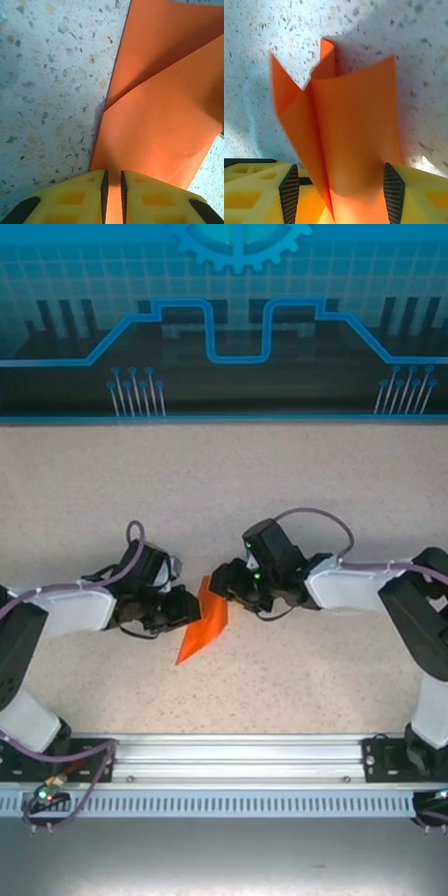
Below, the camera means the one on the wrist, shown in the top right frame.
Looking down the gripper's axis, the fingertips are behind the paper at (349, 128) by 1 centimeter.
